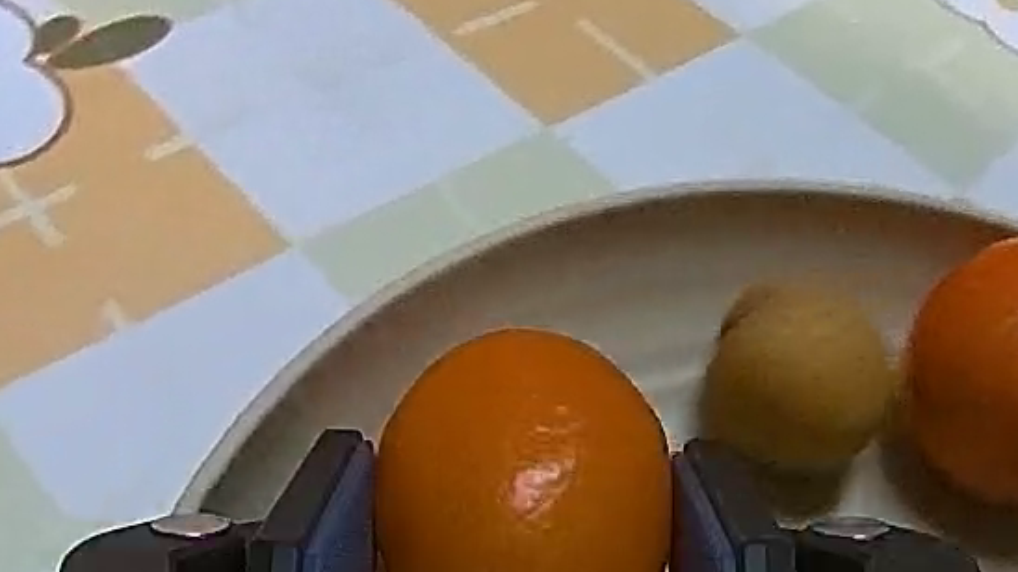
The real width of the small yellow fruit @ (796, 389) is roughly 2.6 centimetres.
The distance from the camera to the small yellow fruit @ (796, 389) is 18.1 centimetres.
